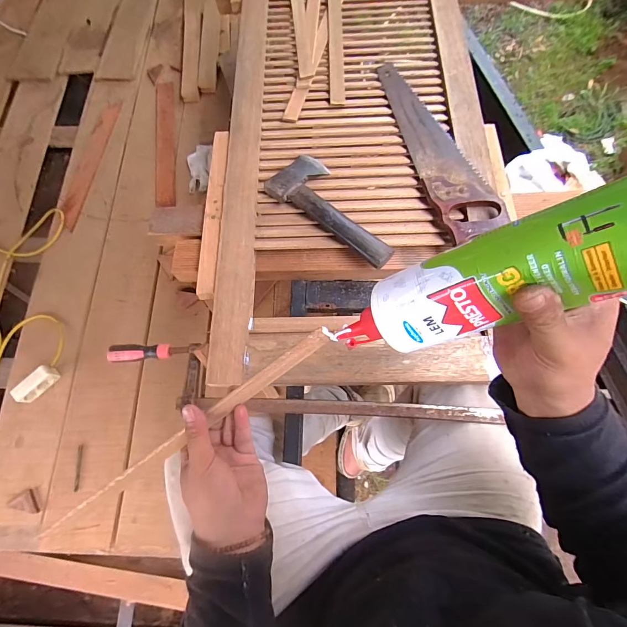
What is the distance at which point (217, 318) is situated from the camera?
1.846 feet

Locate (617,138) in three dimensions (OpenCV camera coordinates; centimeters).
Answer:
(177.5, -102.2, 200.5)

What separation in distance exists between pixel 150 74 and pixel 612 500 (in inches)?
70.80

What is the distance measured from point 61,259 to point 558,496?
1389 mm

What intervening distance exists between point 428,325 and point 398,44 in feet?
2.663

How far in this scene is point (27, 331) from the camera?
1022 mm

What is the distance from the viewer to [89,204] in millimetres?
1194

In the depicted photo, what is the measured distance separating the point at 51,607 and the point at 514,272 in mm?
1984

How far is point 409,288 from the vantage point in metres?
0.251

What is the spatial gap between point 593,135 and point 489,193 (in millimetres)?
2102

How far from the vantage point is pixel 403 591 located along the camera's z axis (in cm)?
28.0

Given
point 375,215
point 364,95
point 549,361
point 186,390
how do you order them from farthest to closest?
point 364,95, point 375,215, point 186,390, point 549,361

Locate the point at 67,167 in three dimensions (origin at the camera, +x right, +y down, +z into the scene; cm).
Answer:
(-89.8, -53.3, 125.5)

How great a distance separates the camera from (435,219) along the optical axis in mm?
610

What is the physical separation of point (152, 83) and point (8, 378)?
1178 millimetres

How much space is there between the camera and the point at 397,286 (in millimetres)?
260

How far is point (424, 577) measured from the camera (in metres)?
0.294

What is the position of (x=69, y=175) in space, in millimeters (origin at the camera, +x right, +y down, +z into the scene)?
(-884, -499, 1243)

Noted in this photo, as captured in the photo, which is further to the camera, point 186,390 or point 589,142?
point 589,142

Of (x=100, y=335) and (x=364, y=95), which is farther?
(x=100, y=335)

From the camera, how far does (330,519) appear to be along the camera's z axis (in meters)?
0.454

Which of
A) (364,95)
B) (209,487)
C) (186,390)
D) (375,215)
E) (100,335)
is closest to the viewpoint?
(209,487)

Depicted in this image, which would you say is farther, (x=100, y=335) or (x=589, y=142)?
(x=589, y=142)
